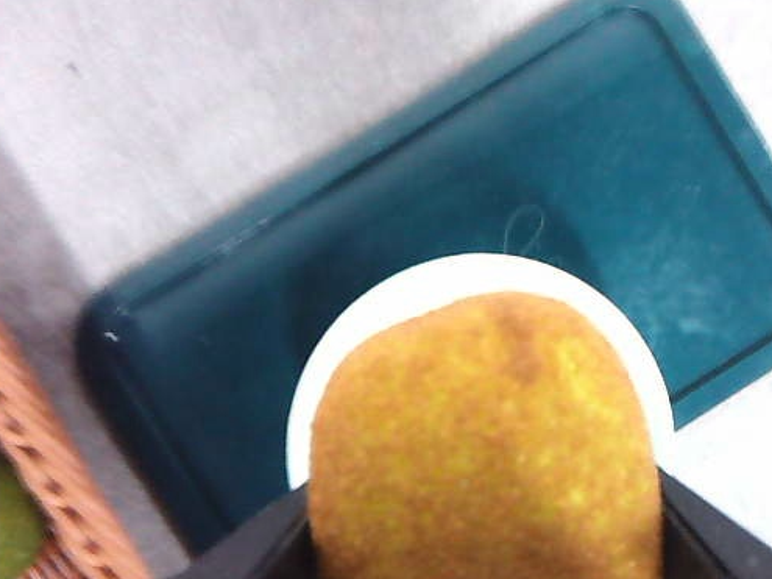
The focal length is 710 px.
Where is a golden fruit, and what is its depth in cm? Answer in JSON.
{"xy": [488, 490], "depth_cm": 9.7}
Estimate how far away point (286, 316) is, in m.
0.281
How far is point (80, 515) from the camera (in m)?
0.218
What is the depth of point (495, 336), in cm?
10.3
